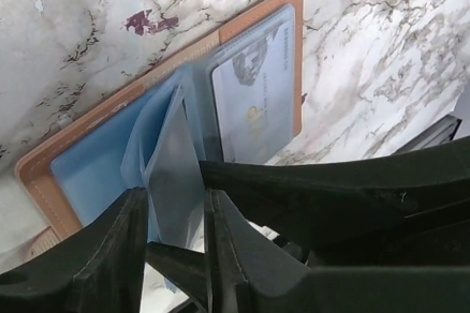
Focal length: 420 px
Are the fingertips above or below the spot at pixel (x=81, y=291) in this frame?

Above.

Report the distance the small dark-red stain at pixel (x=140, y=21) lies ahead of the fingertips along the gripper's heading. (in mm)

56 millimeters.

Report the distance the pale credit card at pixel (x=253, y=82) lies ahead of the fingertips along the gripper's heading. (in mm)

89 millimeters.

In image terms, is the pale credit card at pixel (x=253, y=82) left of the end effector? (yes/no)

No.

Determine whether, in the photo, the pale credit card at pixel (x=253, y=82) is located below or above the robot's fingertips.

Above.

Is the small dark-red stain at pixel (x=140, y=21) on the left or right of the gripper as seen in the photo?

Left.

